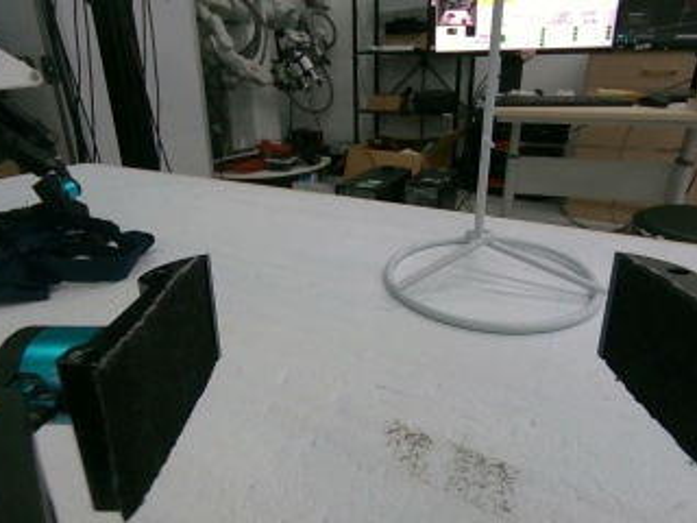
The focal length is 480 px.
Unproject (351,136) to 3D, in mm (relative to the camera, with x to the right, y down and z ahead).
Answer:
(27, -951, 3595)

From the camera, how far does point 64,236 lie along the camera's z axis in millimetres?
362

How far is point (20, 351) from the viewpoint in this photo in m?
0.072

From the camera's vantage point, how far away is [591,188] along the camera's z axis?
1.791 meters

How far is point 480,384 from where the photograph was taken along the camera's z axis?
0.695 ft

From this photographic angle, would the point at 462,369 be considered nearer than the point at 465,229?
Yes

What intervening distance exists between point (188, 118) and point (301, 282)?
2491 mm

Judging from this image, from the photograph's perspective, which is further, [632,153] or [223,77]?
[223,77]

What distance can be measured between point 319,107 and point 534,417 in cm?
362.7

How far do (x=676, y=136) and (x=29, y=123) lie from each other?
2.340 m

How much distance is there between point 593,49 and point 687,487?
1726 mm

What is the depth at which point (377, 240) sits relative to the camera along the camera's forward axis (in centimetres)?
38.0

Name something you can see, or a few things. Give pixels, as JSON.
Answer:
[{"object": "bow tie", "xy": [49, 256]}]

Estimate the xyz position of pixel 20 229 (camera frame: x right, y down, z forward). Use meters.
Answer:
(-0.239, -0.023, 0.349)

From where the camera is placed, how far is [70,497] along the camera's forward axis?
0.162 meters

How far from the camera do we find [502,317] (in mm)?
267

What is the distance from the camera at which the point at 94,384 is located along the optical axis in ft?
0.201

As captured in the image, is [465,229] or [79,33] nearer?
[465,229]
